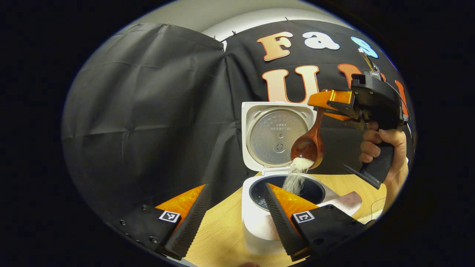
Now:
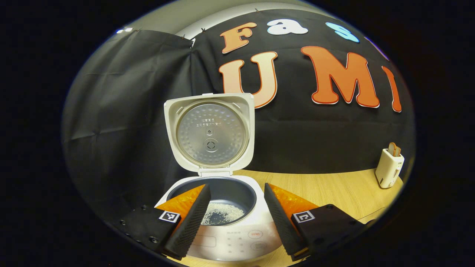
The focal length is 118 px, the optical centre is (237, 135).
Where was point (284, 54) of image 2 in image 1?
[323, 69]
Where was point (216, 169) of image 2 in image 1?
[278, 168]
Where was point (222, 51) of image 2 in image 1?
[264, 58]
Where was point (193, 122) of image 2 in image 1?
[269, 125]
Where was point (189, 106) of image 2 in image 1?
[266, 111]
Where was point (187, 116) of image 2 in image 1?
[263, 120]
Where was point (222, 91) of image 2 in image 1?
[267, 97]
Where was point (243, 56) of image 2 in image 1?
[287, 66]
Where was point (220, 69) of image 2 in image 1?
[264, 76]
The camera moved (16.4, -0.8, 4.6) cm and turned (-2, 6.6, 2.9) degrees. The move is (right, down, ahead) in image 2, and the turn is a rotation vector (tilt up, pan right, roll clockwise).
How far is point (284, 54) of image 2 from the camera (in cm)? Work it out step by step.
In image 1: (323, 69)
Lens distortion: too large to triangulate
Depth by eye ≈ 37.4 cm
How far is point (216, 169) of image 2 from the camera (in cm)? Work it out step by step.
In image 1: (278, 168)
Lens distortion: too large to triangulate
Depth by eye ≈ 33.4 cm
